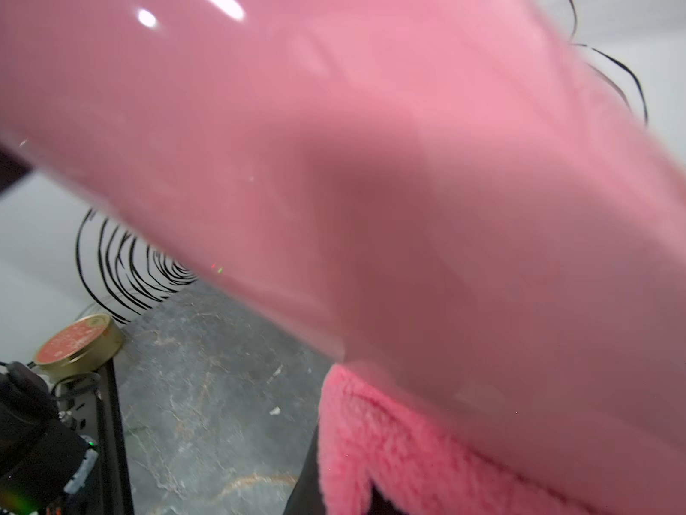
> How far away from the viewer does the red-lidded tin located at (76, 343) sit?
427 millimetres
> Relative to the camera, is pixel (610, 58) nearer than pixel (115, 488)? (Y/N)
N
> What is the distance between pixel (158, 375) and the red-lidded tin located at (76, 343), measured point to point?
151 millimetres
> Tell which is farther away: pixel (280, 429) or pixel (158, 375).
pixel (158, 375)
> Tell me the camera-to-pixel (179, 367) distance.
392 millimetres
